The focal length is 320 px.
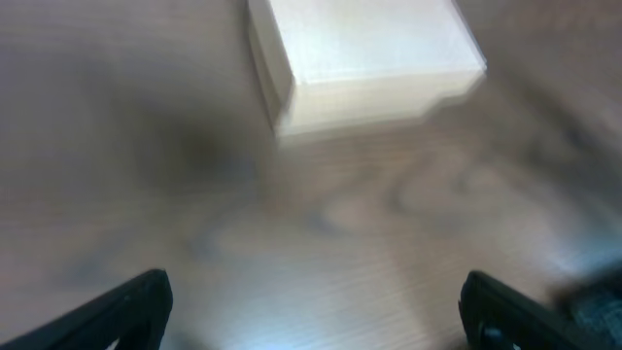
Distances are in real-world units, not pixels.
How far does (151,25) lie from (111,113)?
115 mm

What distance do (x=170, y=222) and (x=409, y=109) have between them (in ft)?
0.873

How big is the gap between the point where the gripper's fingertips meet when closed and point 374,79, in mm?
209

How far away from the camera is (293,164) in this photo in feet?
1.104

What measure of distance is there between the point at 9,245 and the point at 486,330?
0.338 meters

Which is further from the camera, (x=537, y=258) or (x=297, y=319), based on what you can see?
(x=537, y=258)

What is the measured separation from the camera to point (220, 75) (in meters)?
0.350

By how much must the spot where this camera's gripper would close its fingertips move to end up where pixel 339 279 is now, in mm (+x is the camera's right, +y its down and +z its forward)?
(27, 68, 214)

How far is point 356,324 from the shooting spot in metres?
0.300

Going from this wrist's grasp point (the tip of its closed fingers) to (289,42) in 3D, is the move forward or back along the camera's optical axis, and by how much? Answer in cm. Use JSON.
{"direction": "forward", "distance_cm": 16.0}

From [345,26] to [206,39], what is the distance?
6.86 inches

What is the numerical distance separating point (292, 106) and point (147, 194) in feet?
0.521

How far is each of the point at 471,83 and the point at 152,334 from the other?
0.332 meters

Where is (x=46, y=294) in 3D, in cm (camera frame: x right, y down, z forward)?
(-21.3, 9.4, 24.8)

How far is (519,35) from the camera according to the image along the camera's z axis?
0.509 metres

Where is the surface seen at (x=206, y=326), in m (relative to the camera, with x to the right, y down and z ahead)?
(-0.092, 0.129, 0.269)

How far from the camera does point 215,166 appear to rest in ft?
1.035

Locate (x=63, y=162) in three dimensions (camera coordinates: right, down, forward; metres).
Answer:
(-0.225, -0.012, 0.282)

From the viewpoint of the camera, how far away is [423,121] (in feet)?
1.315

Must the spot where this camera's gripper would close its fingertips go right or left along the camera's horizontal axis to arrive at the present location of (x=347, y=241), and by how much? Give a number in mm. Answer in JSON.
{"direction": "right", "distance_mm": 36}

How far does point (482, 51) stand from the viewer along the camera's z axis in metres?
0.474

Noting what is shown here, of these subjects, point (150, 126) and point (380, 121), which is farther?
point (380, 121)

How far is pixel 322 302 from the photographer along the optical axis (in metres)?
0.299

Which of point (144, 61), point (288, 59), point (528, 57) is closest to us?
point (288, 59)

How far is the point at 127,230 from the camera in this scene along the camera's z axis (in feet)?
0.909

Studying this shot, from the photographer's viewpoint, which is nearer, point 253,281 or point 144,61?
point 253,281

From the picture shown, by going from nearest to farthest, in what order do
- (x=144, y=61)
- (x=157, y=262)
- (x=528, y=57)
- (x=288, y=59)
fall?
(x=288, y=59) < (x=157, y=262) < (x=144, y=61) < (x=528, y=57)
